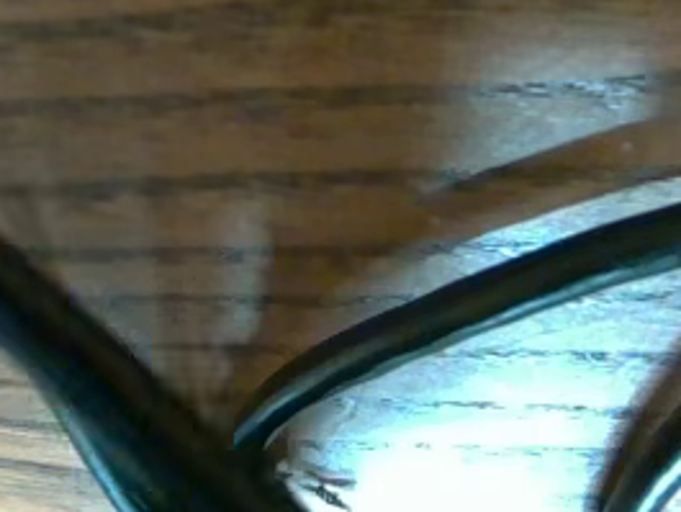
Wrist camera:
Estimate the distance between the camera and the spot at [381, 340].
As far as I can tell, the spot at [381, 340] is 7.8 centimeters from the camera.
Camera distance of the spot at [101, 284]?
In this image, the depth of the spot at [101, 284] is roughly 7.8 centimeters.
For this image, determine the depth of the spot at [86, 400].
Relative to the camera, the spot at [86, 400] sits at a depth of 8.6 centimeters.
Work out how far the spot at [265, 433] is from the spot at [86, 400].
The vector from the spot at [265, 433] to the spot at [86, 400] has a length of 1.9 centimeters.
